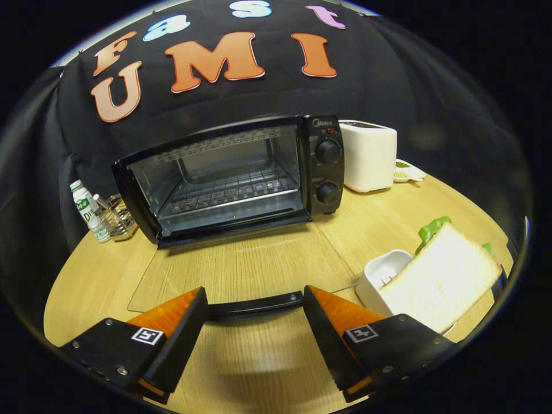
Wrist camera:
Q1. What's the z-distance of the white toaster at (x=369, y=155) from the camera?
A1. Somewhere near 32.7 cm.

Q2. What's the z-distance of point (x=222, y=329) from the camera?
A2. Somewhere near 15.8 cm.

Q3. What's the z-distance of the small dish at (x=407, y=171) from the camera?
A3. Somewhere near 43.4 cm.

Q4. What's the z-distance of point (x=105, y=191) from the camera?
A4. Somewhere near 62.5 cm.

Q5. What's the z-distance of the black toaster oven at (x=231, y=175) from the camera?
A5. Somewhere near 42.6 cm.

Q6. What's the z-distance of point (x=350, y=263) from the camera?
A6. Somewhere near 23.6 cm.

